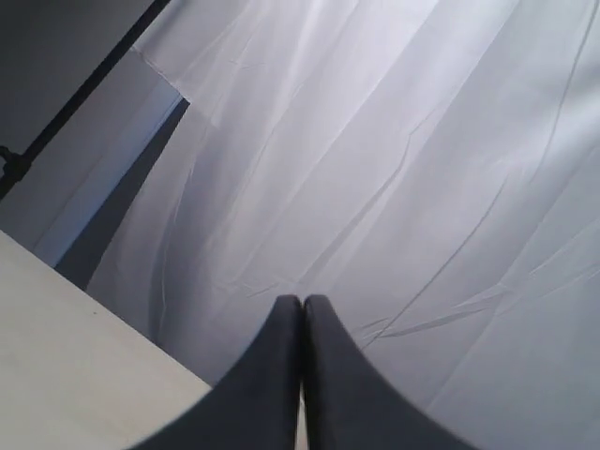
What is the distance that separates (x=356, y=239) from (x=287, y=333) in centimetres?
73.5

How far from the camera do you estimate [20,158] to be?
77.2 cm

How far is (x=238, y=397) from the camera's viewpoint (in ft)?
0.236

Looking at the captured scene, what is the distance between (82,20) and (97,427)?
825 millimetres

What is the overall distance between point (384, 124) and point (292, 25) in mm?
244

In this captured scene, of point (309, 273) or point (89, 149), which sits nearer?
point (309, 273)

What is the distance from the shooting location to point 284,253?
837 millimetres

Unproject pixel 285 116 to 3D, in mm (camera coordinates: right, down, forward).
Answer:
(-24, -158, 840)

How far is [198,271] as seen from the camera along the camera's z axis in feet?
2.915

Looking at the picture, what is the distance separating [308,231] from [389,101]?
0.888ft

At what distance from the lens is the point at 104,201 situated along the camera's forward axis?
3.435 ft

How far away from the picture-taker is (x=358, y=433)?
0.204 ft

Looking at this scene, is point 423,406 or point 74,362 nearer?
point 74,362

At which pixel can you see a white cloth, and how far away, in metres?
(422, 141), 0.816 metres

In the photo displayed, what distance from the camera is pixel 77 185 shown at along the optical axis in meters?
1.056

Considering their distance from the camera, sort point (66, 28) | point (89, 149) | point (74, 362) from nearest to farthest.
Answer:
point (74, 362) → point (66, 28) → point (89, 149)

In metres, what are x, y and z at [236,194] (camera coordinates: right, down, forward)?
(-0.117, -0.017, 0.865)

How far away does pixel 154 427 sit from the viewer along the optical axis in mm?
525
